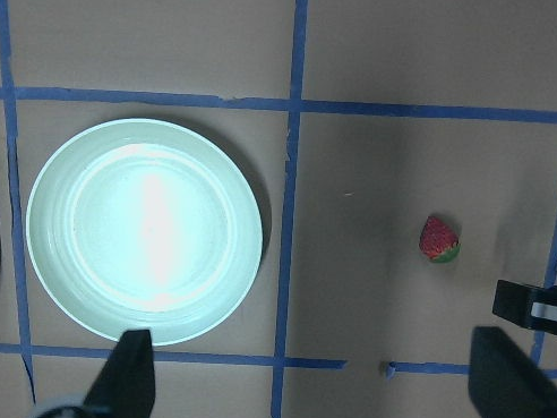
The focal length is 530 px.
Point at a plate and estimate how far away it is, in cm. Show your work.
Pixel: (144, 219)
Endpoints: (26, 216), (262, 245)
Apparent size = sqrt((262 - 26)^2 + (245 - 216)^2) = 238 px
Actual size: about 19.9 cm
Distance = focal length * actual size / apparent size = 530 * 19.9 / 238 = 44.3 cm
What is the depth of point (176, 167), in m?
0.45
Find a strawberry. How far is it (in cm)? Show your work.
Pixel: (438, 239)
Endpoints: (423, 227), (454, 257)
Apparent size = sqrt((454 - 423)^2 + (257 - 227)^2) = 43 px
Actual size: about 3.6 cm
Distance = focal length * actual size / apparent size = 530 * 3.6 / 43 = 44.4 cm
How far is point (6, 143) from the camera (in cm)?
44.8
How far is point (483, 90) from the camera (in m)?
0.43
